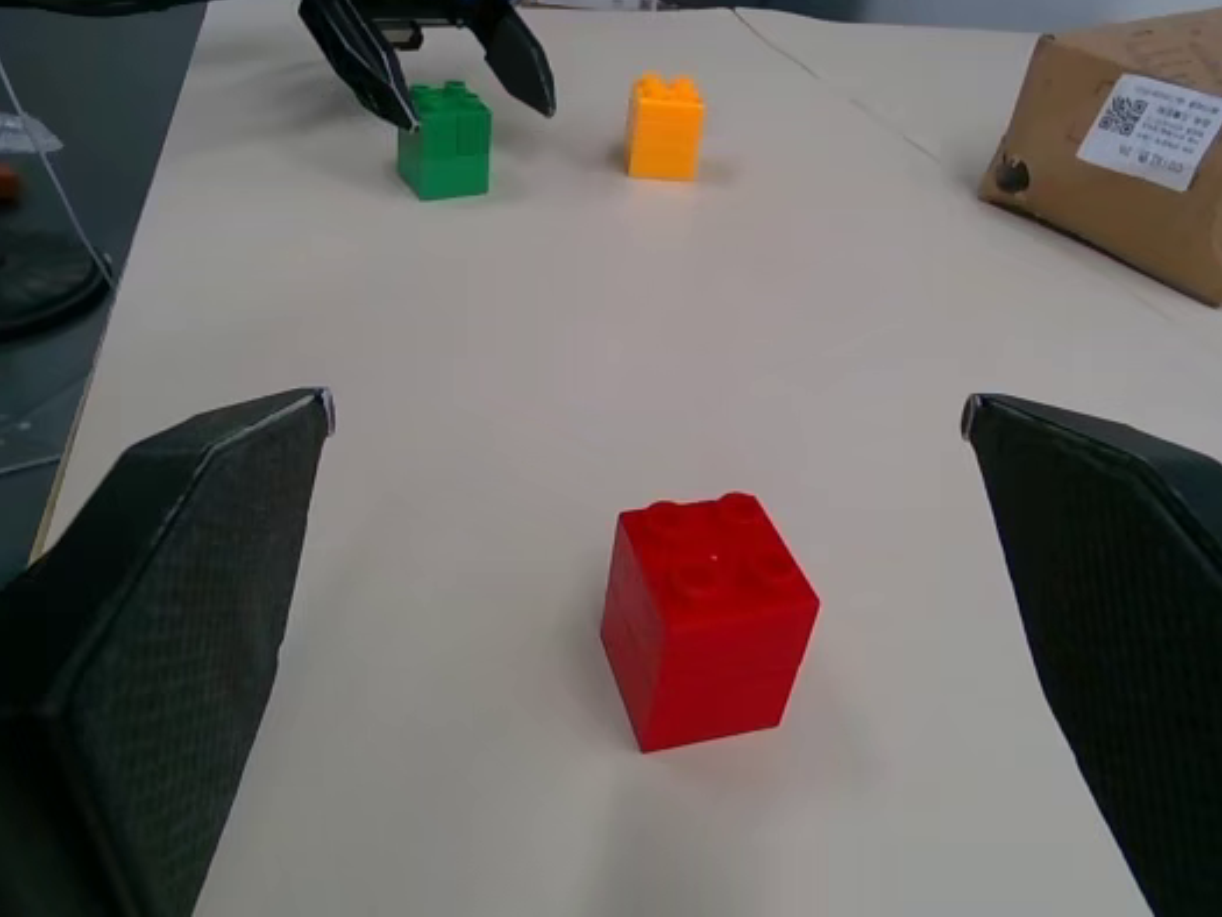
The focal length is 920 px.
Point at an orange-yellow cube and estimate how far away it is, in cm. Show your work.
Position in the image: (662, 124)
Edges: (658, 180), (671, 76)
Size in the image = √((671 − 658)² + (180 − 76)²) = 105 px
True size ≈ 4.7 cm
Distance from the camera = focal length × true size ÷ size in the image = 920 × 4.7 ÷ 105 = 41.2 cm
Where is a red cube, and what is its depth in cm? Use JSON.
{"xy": [711, 622], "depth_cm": 15.8}
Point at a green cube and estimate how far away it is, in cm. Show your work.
Position in the image: (443, 140)
Edges: (445, 84), (445, 198)
Size in the image = 198 − 84 = 114 px
True size ≈ 4.5 cm
Distance from the camera = focal length × true size ÷ size in the image = 920 × 4.5 ÷ 114 = 36.3 cm
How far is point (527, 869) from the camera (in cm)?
15.4
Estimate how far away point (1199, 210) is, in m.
0.366
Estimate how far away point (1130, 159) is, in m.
0.382
